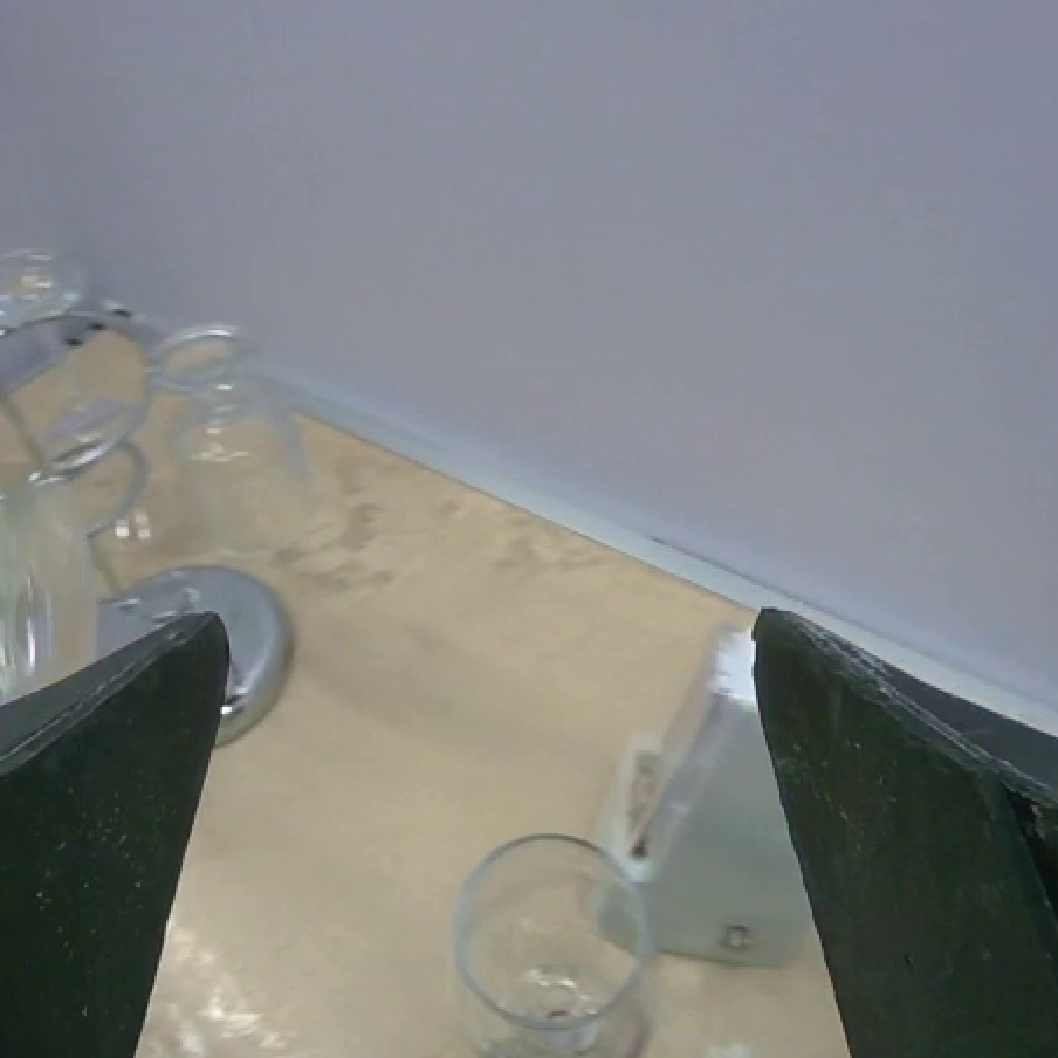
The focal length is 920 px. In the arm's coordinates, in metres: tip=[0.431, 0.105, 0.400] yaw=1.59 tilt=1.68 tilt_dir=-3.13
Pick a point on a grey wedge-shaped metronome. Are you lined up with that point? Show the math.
Grey wedge-shaped metronome: at (724, 813)
Where the gripper would land if it went straight down: (537, 1034)
Offset right in the picture ≈ 0.079 m
Offset up in the picture ≈ 0.095 m
Picture right, in the arm's axes = (cos(yaw), sin(yaw)) = (cos(1.59), sin(1.59)) = (-0.019, 1.000)
Picture up, in the arm's axes = (-sin(yaw), cos(yaw)) = (-1.000, -0.019)
Move = offset right · picture right + offset up · picture up = 0.079 · (-0.019, 1.000) + 0.095 · (-1.000, -0.019) = (-0.097, 0.077) m
New position = tip + move = (0.431, 0.105) + (-0.097, 0.077) = (0.334, 0.182) m
Length of the move = √((-0.097)² + 0.077²) = 0.124 m
Lined up (within 0.02 m)? 0.124 ≥ 0.02, so no
